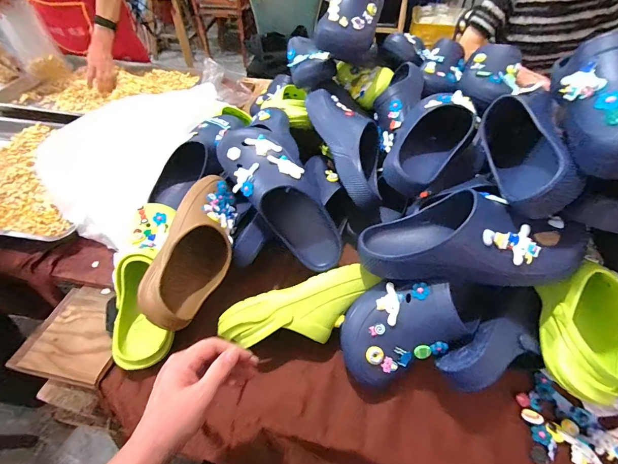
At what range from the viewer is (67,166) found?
2.362 feet

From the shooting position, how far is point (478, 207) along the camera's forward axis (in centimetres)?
43.1

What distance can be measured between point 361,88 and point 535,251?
1.922 feet

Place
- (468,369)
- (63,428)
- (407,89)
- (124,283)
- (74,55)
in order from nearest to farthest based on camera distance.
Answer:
(468,369) → (124,283) → (407,89) → (63,428) → (74,55)

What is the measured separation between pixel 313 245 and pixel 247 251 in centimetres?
13.7

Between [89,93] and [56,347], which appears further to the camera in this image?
[89,93]

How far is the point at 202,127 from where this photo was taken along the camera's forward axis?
0.738 metres

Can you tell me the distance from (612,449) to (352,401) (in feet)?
1.194

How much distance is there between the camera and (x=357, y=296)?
0.528 m

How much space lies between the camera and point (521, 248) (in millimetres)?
418

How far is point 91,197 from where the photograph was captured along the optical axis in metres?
0.729

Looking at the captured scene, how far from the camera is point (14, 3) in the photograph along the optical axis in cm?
97.3

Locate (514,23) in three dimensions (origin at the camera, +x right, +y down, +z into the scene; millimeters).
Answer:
(668, -678, 1053)

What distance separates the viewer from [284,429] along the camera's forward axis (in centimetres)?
46.9

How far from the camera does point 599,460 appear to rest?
448 millimetres

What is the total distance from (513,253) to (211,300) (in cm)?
51.1

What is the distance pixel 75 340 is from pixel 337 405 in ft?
1.448

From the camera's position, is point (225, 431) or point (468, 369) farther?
point (225, 431)

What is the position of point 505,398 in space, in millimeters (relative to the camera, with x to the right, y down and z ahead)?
(303, 257, 500)

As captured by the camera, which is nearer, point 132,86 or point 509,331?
point 509,331

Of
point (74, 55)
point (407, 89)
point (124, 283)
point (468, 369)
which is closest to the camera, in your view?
point (468, 369)

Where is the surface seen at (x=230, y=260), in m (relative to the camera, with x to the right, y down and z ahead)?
(-0.131, 0.048, 0.541)

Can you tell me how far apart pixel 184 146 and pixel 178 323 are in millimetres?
380
